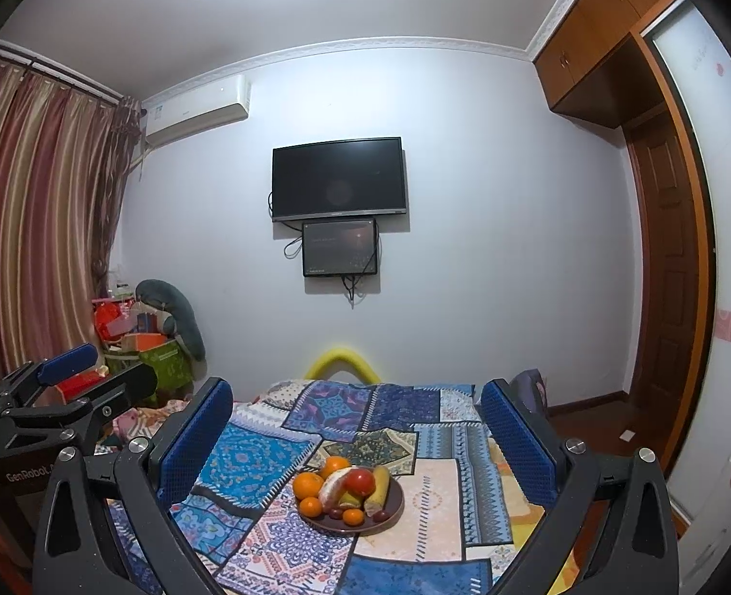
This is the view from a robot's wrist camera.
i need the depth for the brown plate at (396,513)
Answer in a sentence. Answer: The brown plate at (396,513) sits about 0.40 m away.
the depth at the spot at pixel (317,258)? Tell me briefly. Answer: Looks like 1.53 m.
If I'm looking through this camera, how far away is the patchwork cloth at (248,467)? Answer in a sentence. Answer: That's 0.52 m.
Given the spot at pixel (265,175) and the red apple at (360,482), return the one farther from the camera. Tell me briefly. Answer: Looks like the spot at pixel (265,175).
